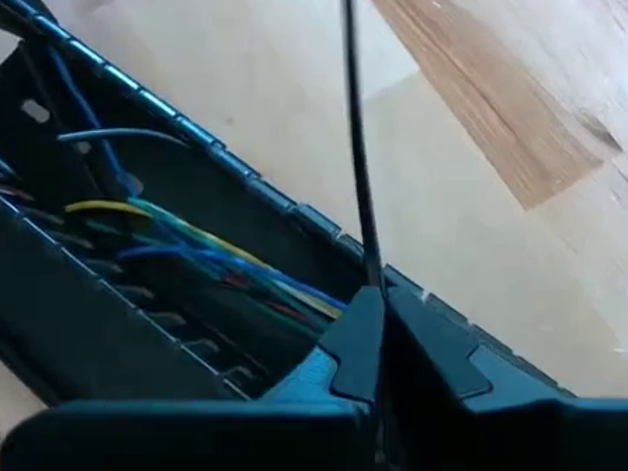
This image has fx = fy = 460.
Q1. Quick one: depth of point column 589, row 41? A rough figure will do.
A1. Maybe 0.17 metres.

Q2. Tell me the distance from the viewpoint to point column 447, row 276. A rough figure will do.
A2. Point column 447, row 276 sits about 0.16 metres away.

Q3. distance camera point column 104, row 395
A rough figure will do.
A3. 0.17 metres or so.

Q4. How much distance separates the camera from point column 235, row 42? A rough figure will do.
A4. Roughly 0.19 metres from the viewpoint.

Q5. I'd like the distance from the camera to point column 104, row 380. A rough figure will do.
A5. It's about 0.17 metres away.

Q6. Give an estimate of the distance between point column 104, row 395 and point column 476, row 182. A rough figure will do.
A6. It's about 0.16 metres.

